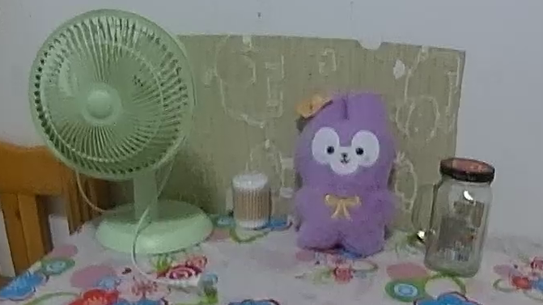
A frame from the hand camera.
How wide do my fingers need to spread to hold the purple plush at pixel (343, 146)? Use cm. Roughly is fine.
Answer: About 12 centimetres
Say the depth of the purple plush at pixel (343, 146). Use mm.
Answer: About 660 millimetres
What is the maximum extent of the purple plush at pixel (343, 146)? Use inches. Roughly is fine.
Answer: About 9 inches
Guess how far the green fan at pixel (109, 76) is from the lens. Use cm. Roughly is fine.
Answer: About 55 centimetres
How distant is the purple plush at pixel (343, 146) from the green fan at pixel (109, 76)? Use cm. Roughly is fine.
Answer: About 32 centimetres
